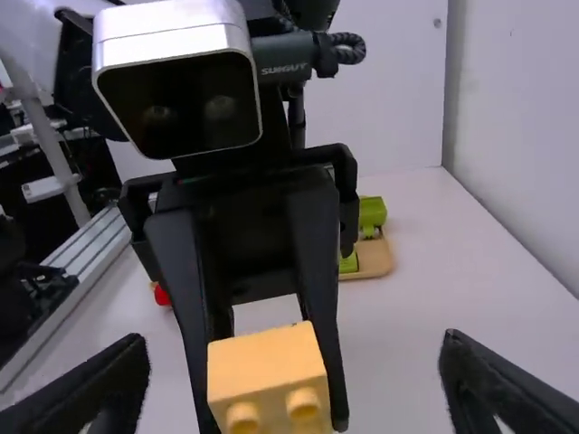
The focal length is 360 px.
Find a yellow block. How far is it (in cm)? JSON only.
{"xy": [269, 374], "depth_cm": 9.4}
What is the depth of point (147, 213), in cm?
15.1
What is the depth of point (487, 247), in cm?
53.8
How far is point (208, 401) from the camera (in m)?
0.09
